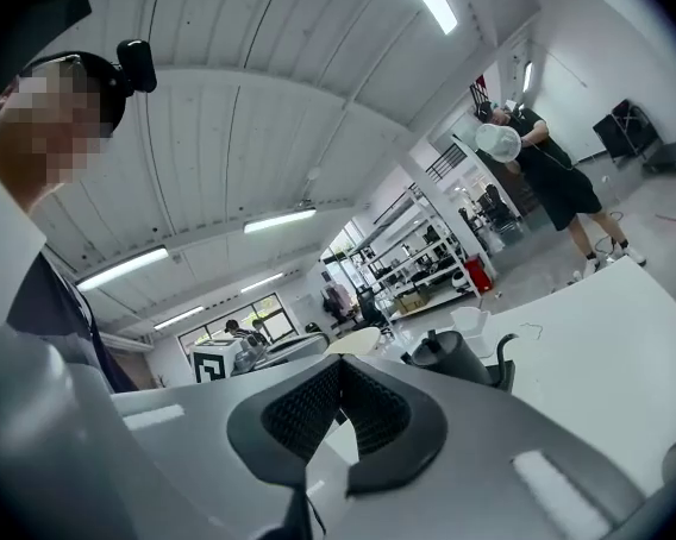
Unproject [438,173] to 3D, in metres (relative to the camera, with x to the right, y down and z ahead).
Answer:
(4.379, -4.214, 6.605)

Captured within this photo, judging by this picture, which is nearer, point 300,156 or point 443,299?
point 300,156

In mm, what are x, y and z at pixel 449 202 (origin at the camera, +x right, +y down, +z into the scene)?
(1807, -1086, 2526)

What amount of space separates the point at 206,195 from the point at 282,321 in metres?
3.77

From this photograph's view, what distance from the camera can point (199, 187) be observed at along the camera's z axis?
1.57m

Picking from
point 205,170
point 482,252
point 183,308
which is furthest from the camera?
point 183,308

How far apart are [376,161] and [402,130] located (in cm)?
83.5

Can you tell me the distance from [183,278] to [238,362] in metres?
3.69

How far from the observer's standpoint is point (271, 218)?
7.561ft

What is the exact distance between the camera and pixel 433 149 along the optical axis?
20.612ft

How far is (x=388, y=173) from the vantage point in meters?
3.17

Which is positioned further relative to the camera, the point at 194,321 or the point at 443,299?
the point at 194,321

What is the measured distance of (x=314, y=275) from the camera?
5.29m

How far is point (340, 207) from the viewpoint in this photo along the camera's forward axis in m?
3.62

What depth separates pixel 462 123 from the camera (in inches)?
202.39

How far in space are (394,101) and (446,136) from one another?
6.61 metres

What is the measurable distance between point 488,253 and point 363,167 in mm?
2672

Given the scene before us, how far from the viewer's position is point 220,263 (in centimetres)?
312.1

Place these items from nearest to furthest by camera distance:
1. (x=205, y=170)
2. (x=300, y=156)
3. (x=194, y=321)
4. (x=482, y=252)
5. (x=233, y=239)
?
1. (x=205, y=170)
2. (x=300, y=156)
3. (x=482, y=252)
4. (x=233, y=239)
5. (x=194, y=321)

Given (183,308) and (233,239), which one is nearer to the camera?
(233,239)

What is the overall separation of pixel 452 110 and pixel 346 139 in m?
7.07

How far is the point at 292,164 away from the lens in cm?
209.7

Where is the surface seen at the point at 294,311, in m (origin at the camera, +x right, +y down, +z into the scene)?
(-1.183, 1.123, 4.785)
